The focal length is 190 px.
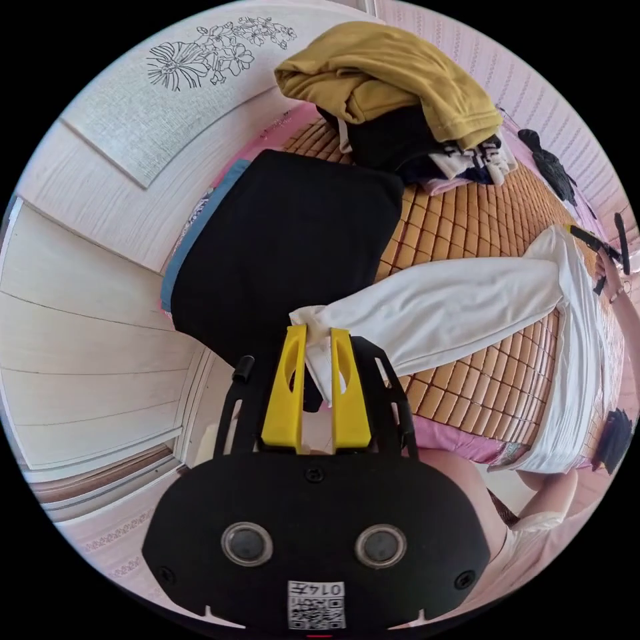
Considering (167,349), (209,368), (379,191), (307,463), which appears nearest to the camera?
(307,463)

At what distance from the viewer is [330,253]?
0.210 m

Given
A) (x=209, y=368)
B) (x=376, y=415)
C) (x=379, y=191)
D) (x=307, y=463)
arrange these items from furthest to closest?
1. (x=209, y=368)
2. (x=379, y=191)
3. (x=376, y=415)
4. (x=307, y=463)

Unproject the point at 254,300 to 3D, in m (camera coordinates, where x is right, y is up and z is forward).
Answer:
(-0.083, 0.031, 0.212)

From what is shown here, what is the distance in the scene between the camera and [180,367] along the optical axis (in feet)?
2.242

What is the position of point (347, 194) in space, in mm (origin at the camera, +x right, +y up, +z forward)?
(31, 176, 212)

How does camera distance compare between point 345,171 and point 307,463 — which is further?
point 345,171

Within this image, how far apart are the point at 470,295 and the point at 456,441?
207 mm

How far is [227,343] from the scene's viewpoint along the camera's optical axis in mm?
215

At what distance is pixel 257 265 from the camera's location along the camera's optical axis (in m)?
0.213

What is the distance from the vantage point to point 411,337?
20.4 centimetres

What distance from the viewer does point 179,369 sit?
68.3 centimetres

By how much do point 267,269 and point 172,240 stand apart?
0.248m

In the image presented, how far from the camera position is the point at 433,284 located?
21.1 cm

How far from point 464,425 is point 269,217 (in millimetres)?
381

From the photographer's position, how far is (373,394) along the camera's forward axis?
0.254 ft

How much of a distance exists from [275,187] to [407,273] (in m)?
0.218

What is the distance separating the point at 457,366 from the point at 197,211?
1.599 feet

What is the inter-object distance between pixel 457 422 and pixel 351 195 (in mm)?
333

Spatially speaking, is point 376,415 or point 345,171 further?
point 345,171

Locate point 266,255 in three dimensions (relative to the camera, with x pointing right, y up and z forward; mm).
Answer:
(-70, 86, 213)

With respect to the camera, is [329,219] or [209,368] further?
[209,368]

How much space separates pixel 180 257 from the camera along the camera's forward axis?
0.739 feet
